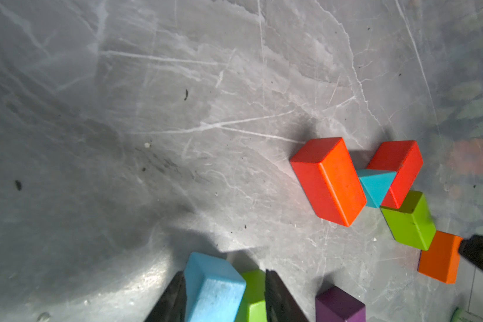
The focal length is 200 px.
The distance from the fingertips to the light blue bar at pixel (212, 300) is 17 millimeters.
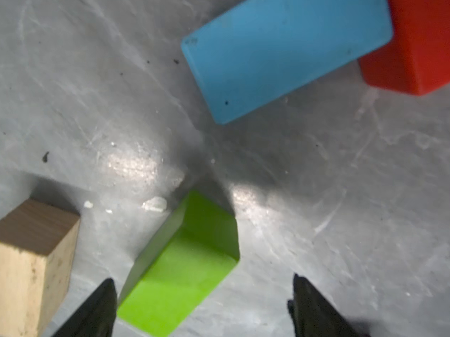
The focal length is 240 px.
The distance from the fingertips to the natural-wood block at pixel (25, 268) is 78 millimeters.
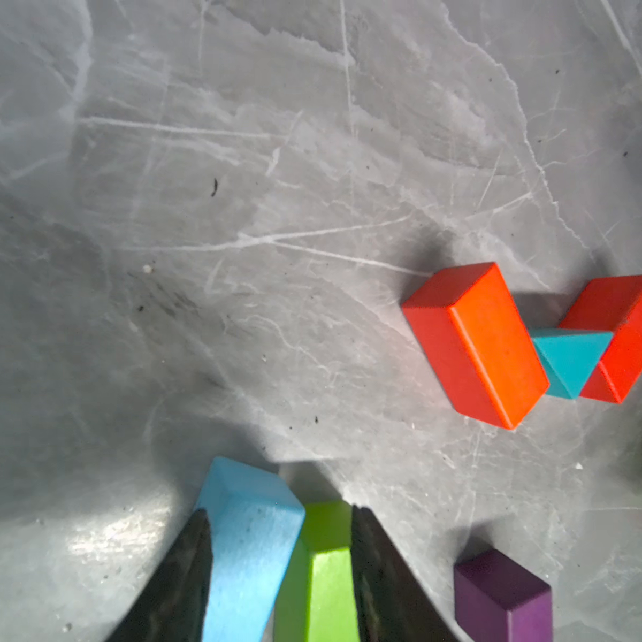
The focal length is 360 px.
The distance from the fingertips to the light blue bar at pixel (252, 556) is 20 millimeters.
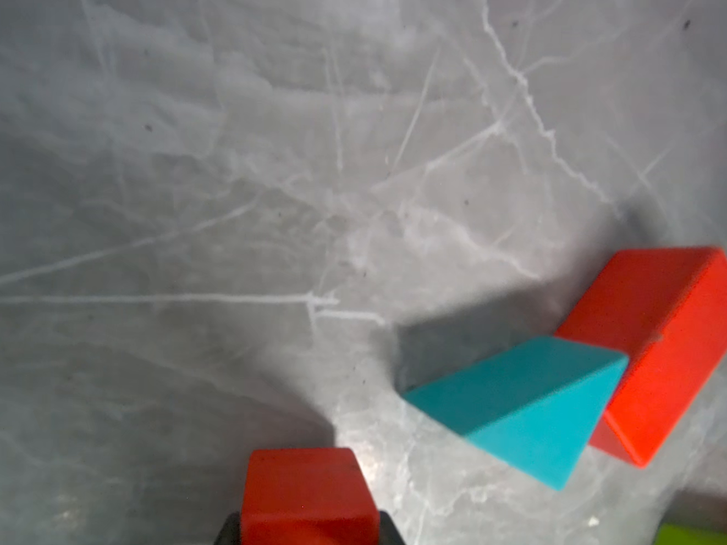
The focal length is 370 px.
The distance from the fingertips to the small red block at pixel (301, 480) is 18 millimeters.
